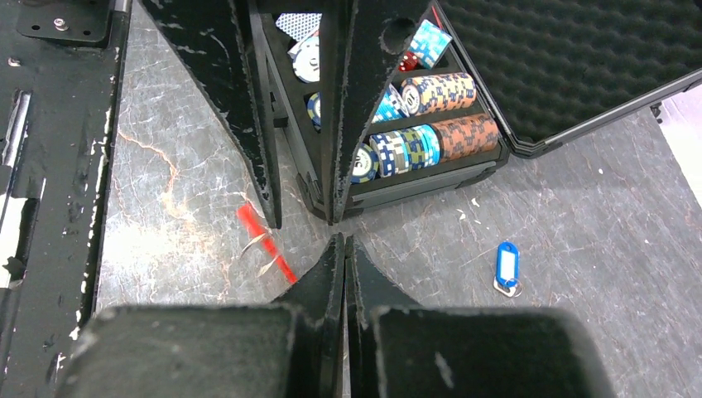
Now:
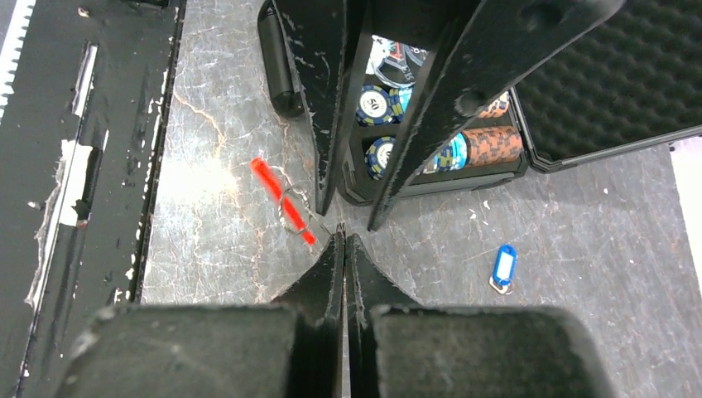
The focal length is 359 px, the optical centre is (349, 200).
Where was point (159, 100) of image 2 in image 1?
[102, 140]
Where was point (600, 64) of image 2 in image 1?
[562, 38]
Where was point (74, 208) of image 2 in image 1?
[6, 267]
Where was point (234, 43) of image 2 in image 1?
[181, 74]
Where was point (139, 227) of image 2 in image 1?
[85, 279]
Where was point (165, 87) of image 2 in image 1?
[108, 126]
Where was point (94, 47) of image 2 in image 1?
[27, 95]
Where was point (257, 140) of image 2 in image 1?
[214, 168]
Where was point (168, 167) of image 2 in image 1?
[115, 209]
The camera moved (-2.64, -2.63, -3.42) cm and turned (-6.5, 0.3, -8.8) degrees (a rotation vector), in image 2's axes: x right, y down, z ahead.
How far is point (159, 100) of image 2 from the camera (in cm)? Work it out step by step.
Same point in image 1: (102, 140)
Lens distortion: small
Without the rotation = (102, 140) rotated by (6.5, -0.3, 8.8) degrees = (107, 58)
Disparity in x = 107 − 159 = -52 px
Pixels from centre = 107 − 349 = -242 px
Depth = (focal length × move right − pixels from centre × move ahead) ÷ disparity = (359 × (-2.64) − (-242) × (-3.42)) ÷ (-52) = (-947.76 − 827.64) ÷ (-52) = -1775.4 ÷ (-52) = 34.1 cm
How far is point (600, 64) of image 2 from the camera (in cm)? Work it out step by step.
Same point in image 1: (562, 38)
Lens distortion: small
Without the rotation = (562, 38) rotated by (6.5, -0.3, 8.8) degrees = (598, 24)
Disparity in y = 24 − 64 = -40 px
Pixels from centre = 24 − 200 = -176 px
Depth = (focal length × move down − pixels from centre × move ahead) ÷ disparity = (359 × (-2.63) − (-176) × (-3.42)) ÷ (-40) = (-944.17 − 601.92) ÷ (-40) = -1546.09 ÷ (-40) = 38.7 cm
